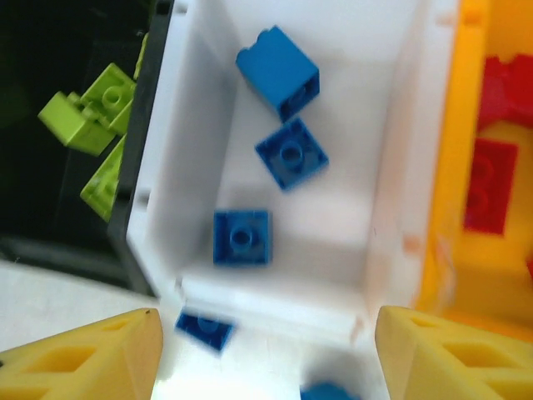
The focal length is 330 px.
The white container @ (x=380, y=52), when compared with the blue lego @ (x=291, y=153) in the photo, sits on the right.
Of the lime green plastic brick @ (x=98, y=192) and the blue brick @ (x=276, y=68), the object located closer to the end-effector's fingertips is the blue brick.
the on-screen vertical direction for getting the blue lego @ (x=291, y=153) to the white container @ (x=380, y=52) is up
